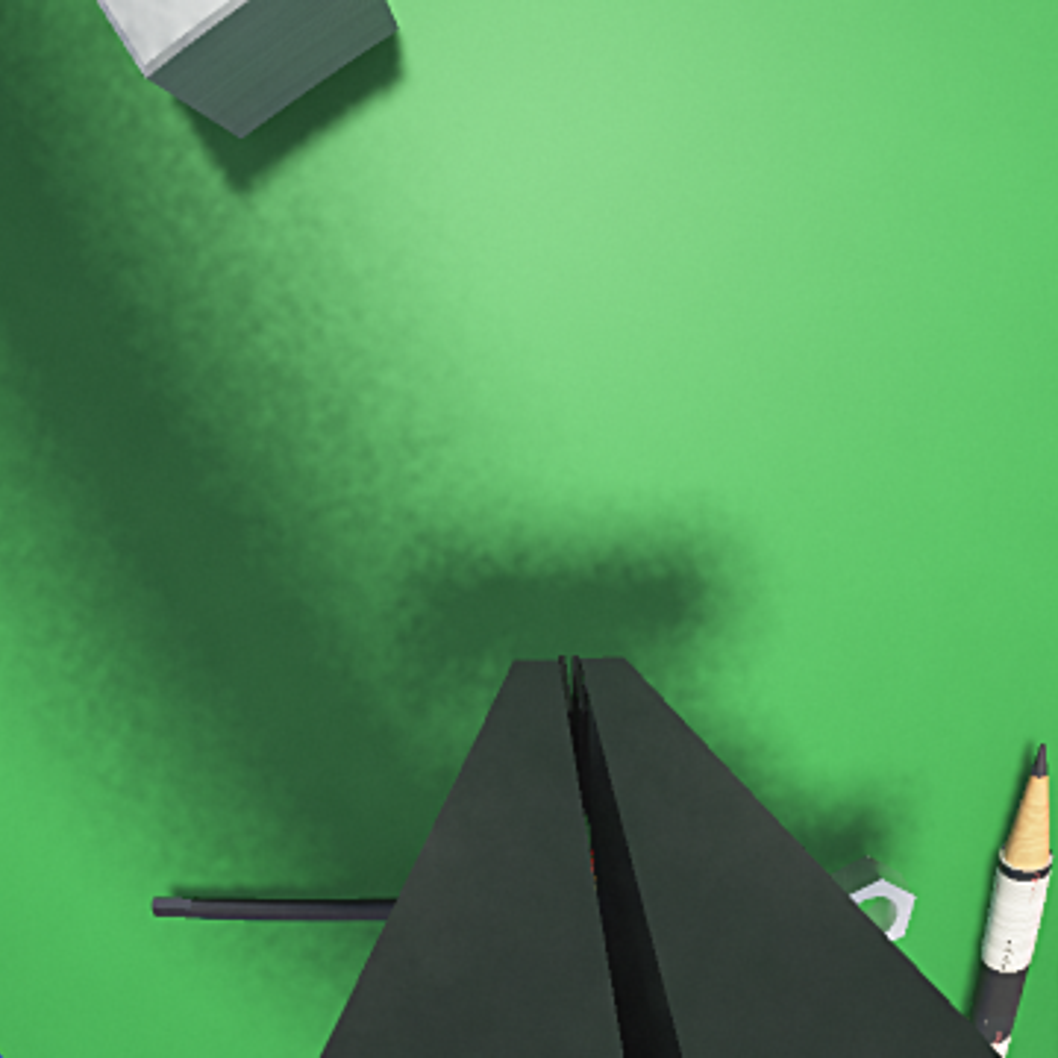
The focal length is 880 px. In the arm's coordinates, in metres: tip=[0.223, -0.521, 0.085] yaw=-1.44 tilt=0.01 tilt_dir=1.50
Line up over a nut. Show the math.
Nut: at (880, 880)
Where the gripper would land: (560, 622)
Error right in the image ~ 0.068 m
Error up in the image ~ -0.058 m
Image right, in the arm's axes = (cos(yaw), sin(yaw)) = (cos(-1.44), sin(-1.44)) = (0.130, -0.991)
Image up, in the arm's axes = (-sin(yaw), cos(yaw)) = (0.991, 0.130)
Move = error right * image right + error up * image up = 0.068 * (0.130, -0.991) + (-0.058) * (0.991, 0.130) = (-0.049, -0.075) m
Target = tip + move = (0.223, -0.521) + (-0.049, -0.075) = (0.174, -0.596) m
Distance to move = sqrt((-0.049)**2 + (-0.075)**2) = 0.090 m
Already lined up (within 0.02 m)? 0.090 >= 0.02, so no
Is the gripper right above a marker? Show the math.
Marker: at (1015, 915)
Where the gripper would land: (560, 622)
Error right in the image ~ 0.105 m
Error up in the image ~ -0.073 m
Image right, in the arm's axes = (cos(yaw), sin(yaw)) = (cos(-1.44), sin(-1.44)) = (0.130, -0.991)
Image up, in the arm's axes = (-sin(yaw), cos(yaw)) = (0.991, 0.130)
Move = error right * image right + error up * image up = 0.105 * (0.130, -0.991) + (-0.073) * (0.991, 0.130) = (-0.059, -0.114) m
Target = tip + move = (0.223, -0.521) + (-0.059, -0.114) = (0.164, -0.635) m
Distance to move = sqrt((-0.059)**2 + (-0.114)**2) = 0.128 m
Lined up (within 0.02 m)? 0.128 >= 0.02, so no
